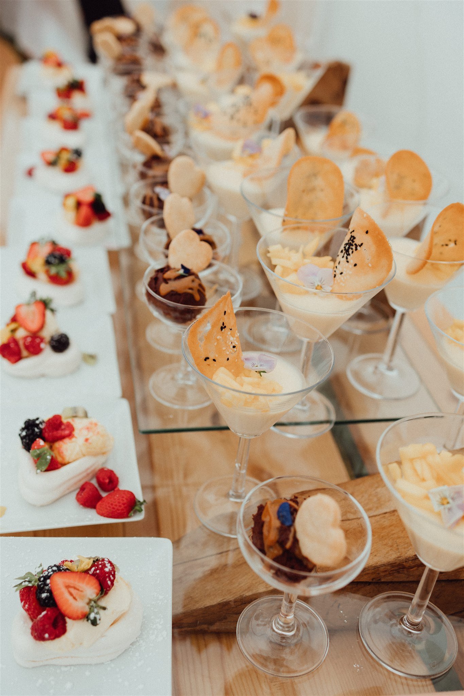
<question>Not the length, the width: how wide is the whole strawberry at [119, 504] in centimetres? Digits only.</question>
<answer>2.2</answer>
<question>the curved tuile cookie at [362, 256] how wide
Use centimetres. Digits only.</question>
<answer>5.8</answer>
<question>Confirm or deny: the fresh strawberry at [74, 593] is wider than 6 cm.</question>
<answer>no</answer>
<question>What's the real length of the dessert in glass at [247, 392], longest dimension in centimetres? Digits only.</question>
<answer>16.1</answer>
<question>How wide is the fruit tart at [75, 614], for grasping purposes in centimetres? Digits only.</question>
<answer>8.3</answer>
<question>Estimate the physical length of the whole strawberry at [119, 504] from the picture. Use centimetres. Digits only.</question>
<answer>3.6</answer>
